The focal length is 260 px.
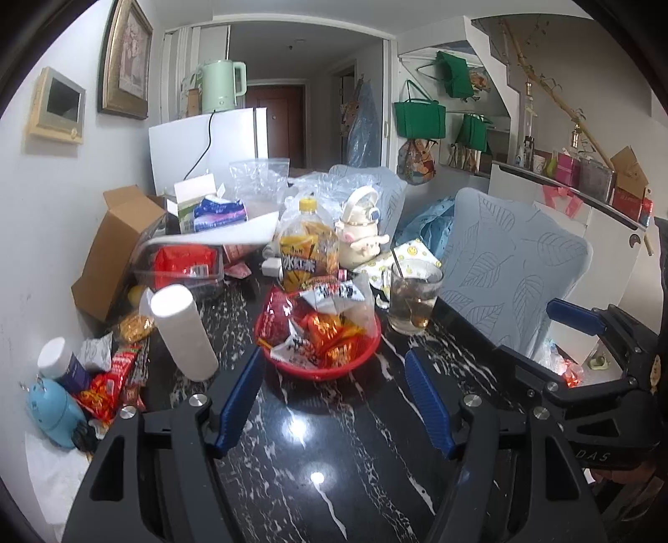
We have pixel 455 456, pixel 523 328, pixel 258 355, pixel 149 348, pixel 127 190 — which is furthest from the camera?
pixel 523 328

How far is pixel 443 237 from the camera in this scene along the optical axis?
1.61m

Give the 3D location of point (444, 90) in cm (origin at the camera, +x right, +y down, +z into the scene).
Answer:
(99.5, -171.8, 165.5)

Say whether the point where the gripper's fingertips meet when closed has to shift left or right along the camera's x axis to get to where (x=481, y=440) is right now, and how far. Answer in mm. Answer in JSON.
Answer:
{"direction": "right", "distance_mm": 45}

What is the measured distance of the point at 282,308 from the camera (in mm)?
353

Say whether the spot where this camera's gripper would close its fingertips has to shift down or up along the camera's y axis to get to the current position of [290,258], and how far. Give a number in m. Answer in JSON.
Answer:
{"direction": "up", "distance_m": 0.077}

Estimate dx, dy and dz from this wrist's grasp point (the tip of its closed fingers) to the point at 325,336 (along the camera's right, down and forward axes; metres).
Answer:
(-0.009, 0.031, 0.179)

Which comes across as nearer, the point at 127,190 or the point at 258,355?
the point at 258,355

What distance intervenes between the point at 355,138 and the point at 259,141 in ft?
4.50

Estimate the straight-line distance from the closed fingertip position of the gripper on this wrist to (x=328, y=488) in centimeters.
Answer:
20.4

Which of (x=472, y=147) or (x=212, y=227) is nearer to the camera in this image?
(x=212, y=227)

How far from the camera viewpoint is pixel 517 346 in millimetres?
511

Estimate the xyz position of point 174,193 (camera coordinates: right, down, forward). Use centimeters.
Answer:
(-45.6, -25.8, 60.6)

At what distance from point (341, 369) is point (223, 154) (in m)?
0.96

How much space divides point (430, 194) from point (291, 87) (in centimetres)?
275.0

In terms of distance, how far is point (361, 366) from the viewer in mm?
367

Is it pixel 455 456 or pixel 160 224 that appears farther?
pixel 160 224

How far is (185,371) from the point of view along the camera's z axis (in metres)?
0.32

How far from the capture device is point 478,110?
72.51 inches

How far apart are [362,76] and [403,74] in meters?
0.53

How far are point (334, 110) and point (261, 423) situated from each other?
3407 millimetres

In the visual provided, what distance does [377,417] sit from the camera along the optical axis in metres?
0.29

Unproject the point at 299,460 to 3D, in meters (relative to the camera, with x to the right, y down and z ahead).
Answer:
(-0.038, 0.203, 0.241)

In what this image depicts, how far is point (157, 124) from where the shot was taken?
0.98 m

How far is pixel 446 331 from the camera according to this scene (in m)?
0.43

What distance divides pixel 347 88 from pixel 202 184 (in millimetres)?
2810

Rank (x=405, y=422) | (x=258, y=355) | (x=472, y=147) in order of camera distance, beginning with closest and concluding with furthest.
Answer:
(x=258, y=355) < (x=405, y=422) < (x=472, y=147)
